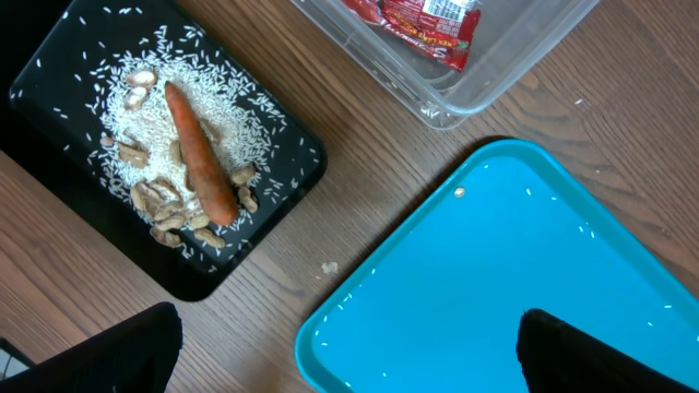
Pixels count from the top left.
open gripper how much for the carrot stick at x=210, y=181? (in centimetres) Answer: 2.3 centimetres
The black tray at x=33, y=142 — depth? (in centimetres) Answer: 31.8 centimetres
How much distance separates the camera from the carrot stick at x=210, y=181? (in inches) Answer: 11.8 inches
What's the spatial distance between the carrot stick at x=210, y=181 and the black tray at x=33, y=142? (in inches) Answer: 6.9 inches
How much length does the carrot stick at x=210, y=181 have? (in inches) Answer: 5.1 inches
